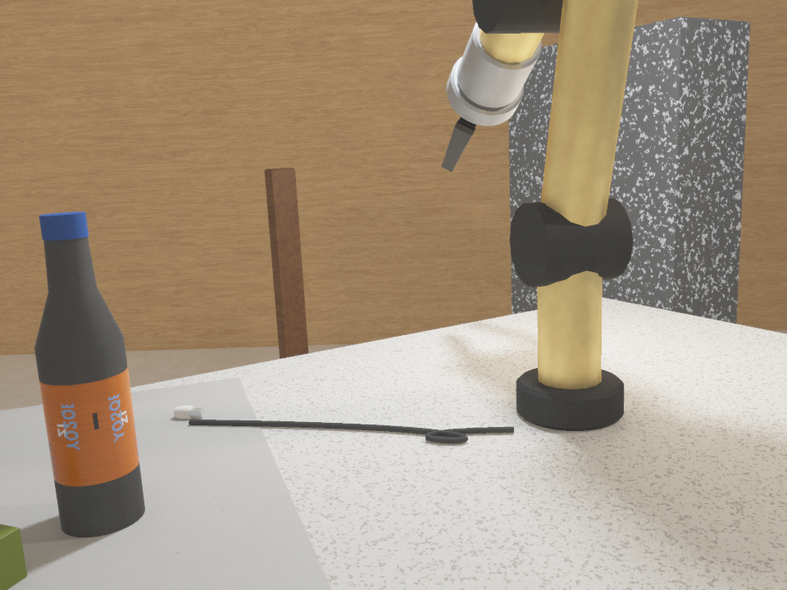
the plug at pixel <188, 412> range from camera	0.746 metres.
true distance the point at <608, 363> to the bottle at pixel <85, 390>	0.603 metres.
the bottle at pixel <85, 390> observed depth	0.502 metres.
